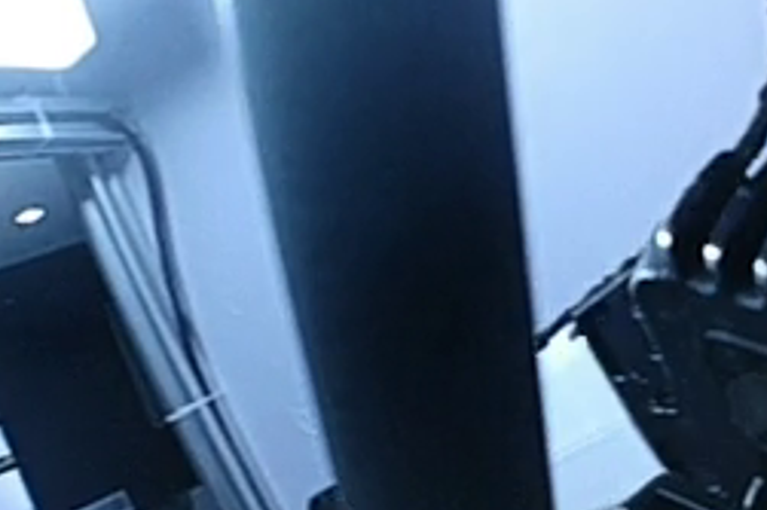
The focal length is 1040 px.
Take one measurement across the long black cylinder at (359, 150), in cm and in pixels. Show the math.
Physical size ~ 1.1 cm
Opposite edges: (264, 161), (507, 133)
Size in the image = sqrt((507 - 264)**2 + (161 - 133)**2) = 245 px
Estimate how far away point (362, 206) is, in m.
0.047
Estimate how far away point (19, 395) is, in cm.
73.7
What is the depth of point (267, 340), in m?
0.670
